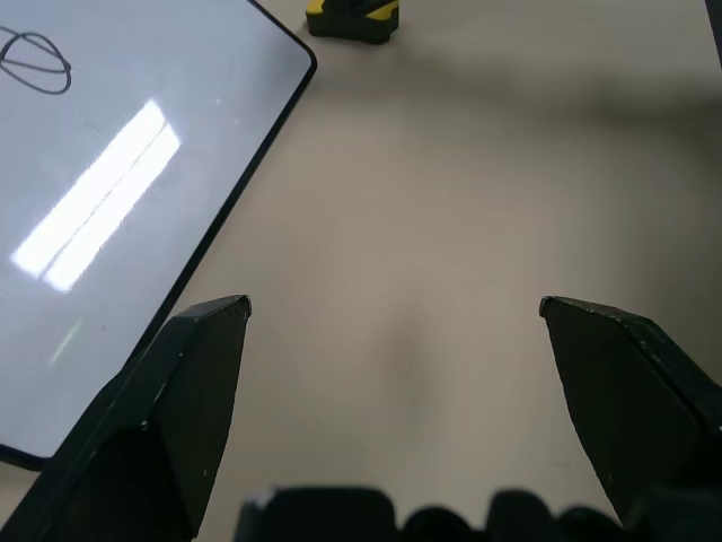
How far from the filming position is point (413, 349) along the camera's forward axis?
0.197 meters

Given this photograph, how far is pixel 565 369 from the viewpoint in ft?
0.300

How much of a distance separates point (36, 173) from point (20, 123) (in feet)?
0.077

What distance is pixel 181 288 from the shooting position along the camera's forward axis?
0.204 m

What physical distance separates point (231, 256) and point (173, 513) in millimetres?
172

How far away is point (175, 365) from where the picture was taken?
0.064m

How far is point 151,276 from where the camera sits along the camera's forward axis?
19.8cm

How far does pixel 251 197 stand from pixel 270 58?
3.75 inches

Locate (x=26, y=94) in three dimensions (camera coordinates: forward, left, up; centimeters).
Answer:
(19.1, 14.6, 7.9)

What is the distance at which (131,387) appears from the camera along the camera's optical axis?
0.200ft

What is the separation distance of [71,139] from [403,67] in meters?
0.215

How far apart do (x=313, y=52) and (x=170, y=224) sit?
161mm

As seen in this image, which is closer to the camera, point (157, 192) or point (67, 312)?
point (67, 312)

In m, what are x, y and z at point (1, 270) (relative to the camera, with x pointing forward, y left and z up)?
(0.168, 0.138, 0.002)

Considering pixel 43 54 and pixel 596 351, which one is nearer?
pixel 596 351

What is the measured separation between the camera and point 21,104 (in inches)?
7.44

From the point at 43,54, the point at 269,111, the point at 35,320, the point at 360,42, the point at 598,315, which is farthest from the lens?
the point at 360,42

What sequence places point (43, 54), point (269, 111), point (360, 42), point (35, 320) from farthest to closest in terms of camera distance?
point (360, 42), point (269, 111), point (43, 54), point (35, 320)

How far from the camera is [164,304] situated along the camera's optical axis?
0.649 ft

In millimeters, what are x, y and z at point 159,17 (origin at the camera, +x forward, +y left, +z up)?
(239, 110, 141)

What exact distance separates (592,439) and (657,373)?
0.022 metres

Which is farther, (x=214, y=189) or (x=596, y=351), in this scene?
(x=214, y=189)

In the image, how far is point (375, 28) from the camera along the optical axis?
31.9 cm
